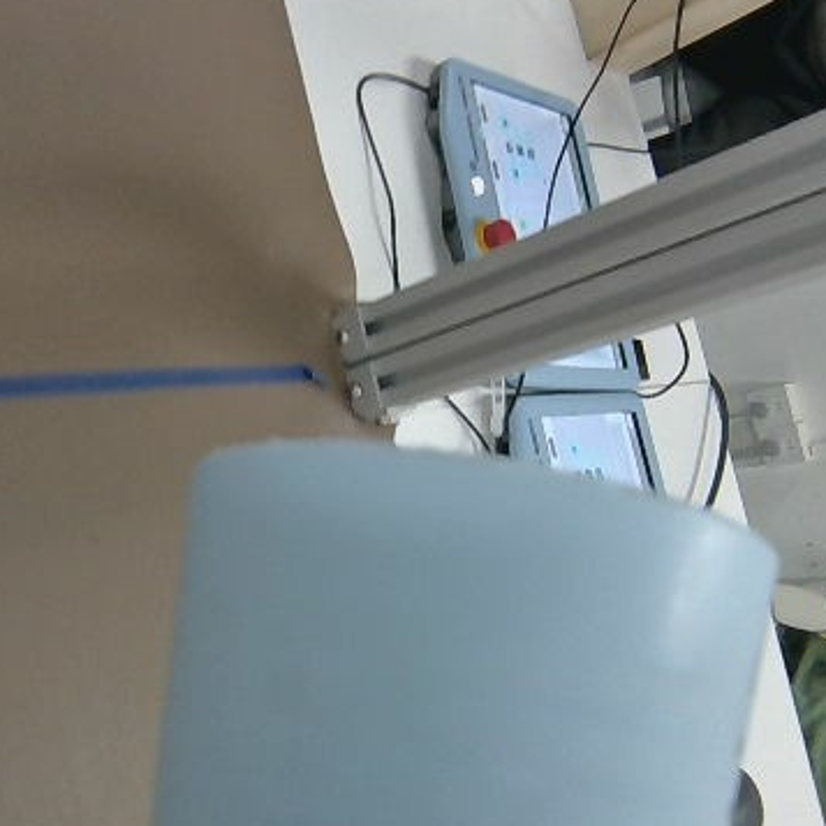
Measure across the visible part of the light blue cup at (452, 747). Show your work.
Actual size ≈ 6.5 cm
Edge pixels: (167, 712), (734, 782)
Size in the image = √((734 − 167)² + (782 − 712)²) = 571 px
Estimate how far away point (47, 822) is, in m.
0.439
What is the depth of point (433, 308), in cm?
57.0
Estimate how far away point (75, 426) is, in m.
0.492
